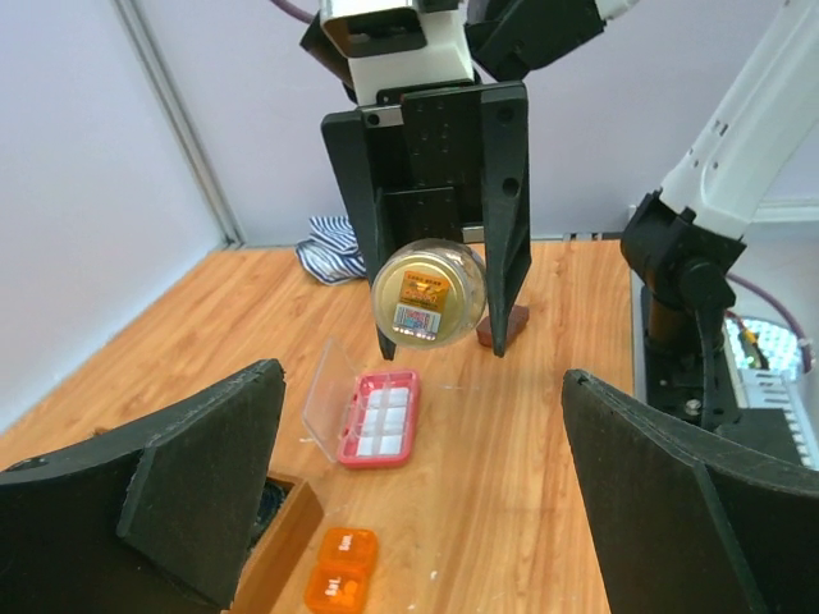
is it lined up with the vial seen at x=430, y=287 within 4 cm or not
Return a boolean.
True
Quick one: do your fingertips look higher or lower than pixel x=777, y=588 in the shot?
Higher
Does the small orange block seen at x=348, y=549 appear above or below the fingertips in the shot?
Below
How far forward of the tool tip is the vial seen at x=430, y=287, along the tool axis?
5.1 cm
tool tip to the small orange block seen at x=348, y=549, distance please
27.0 cm
